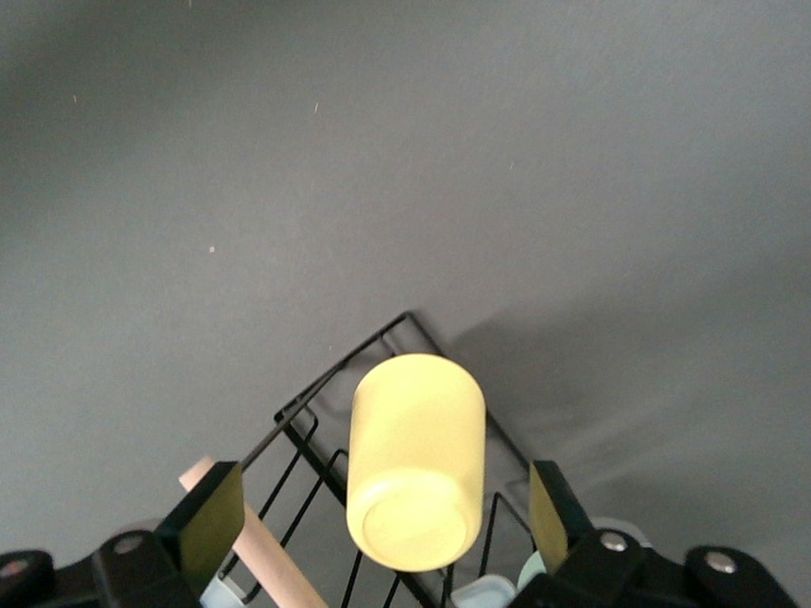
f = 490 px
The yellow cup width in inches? 2.4
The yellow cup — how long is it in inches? 3.9
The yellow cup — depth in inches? 8.0
